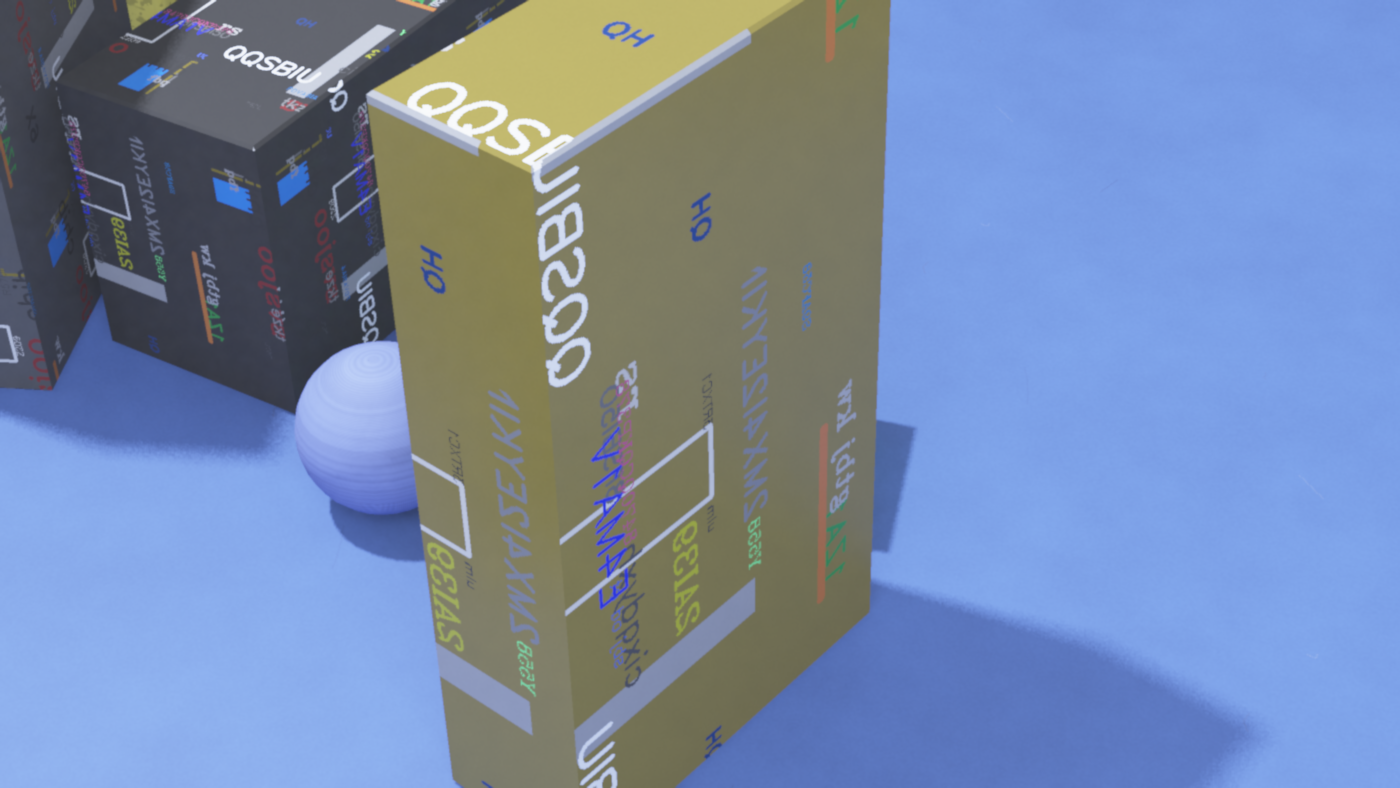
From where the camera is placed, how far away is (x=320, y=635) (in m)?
0.52

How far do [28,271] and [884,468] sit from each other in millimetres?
211

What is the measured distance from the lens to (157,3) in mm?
704

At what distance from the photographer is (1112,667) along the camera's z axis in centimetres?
51.2

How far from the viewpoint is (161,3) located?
70.4 centimetres

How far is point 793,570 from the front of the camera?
48.9cm

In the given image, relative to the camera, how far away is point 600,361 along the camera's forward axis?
403 mm

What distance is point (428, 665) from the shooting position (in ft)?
1.70

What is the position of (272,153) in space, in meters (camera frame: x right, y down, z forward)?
(-0.097, -0.055, 0.541)

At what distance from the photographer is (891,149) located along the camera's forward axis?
2.201 ft

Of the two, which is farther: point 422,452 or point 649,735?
point 649,735

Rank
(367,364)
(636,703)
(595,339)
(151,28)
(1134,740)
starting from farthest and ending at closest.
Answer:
1. (151,28)
2. (367,364)
3. (1134,740)
4. (636,703)
5. (595,339)

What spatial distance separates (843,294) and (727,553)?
5.5cm

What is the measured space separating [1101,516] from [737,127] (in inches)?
7.18

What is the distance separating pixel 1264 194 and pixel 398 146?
332 millimetres

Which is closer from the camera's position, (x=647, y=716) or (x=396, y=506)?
(x=647, y=716)

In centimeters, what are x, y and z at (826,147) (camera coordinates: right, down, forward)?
(2.3, -4.5, 43.2)

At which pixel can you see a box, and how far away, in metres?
(247, 178), 0.541 metres
